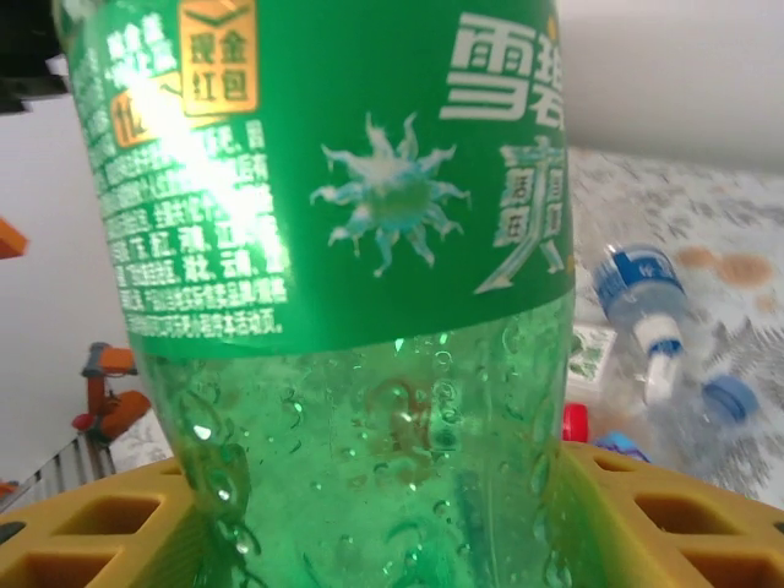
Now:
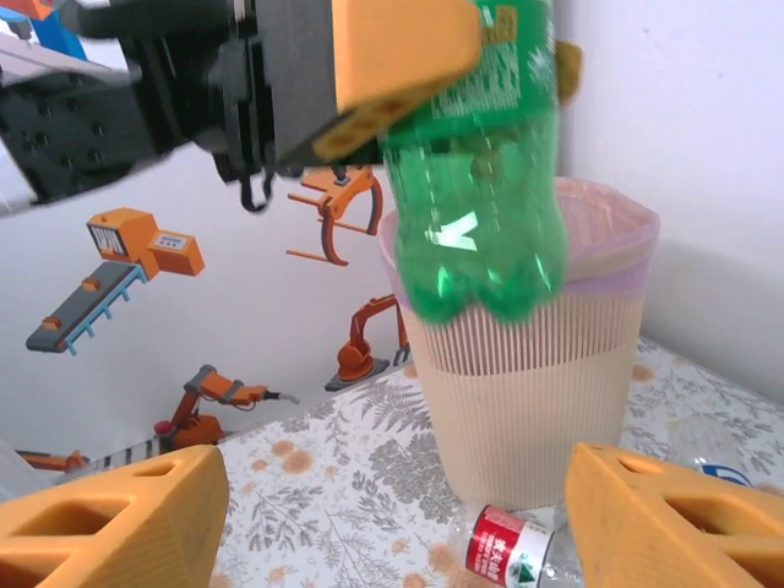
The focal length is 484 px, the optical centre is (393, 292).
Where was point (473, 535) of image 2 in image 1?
hidden
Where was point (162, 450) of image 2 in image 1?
[93, 444]
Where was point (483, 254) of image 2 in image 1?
out of view
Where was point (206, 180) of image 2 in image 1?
out of view
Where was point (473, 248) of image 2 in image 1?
out of view
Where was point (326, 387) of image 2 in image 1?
hidden
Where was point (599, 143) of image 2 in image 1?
out of view
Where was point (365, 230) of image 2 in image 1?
hidden
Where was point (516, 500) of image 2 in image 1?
hidden
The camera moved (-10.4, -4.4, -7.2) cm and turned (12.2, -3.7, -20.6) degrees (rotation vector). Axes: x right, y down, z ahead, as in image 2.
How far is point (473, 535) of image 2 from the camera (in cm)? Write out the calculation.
In image 1: hidden, so can't triangulate
Depth by eye ≈ 43.8 cm
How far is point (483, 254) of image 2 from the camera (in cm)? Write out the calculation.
In image 1: out of view, so can't triangulate
Depth by eye ≈ 15.5 cm
